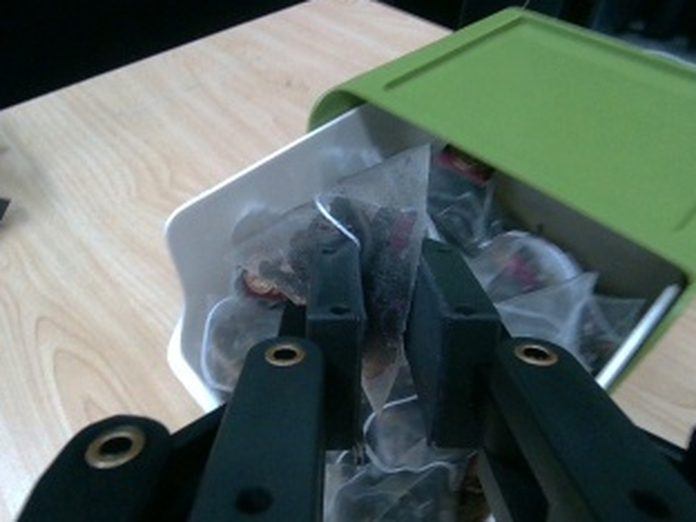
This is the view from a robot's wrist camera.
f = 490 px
**Question:** Which would the camera see as farther away: the white rectangular plastic box at (197, 230) or point (92, 322)?
**Answer:** point (92, 322)

**Question:** Is point (469, 143) nearer than 4.7 inches to the camera or not?
**Answer:** no

**Question:** Pick the farther one: point (382, 126) or point (3, 47).
**Answer:** point (3, 47)

**Question:** How far does the camera sit from point (74, 409) (inches)? Number only.
**Answer:** 9

**Question:** What is the distance between the camera and point (101, 117) (inches)? Number only.
**Answer:** 16

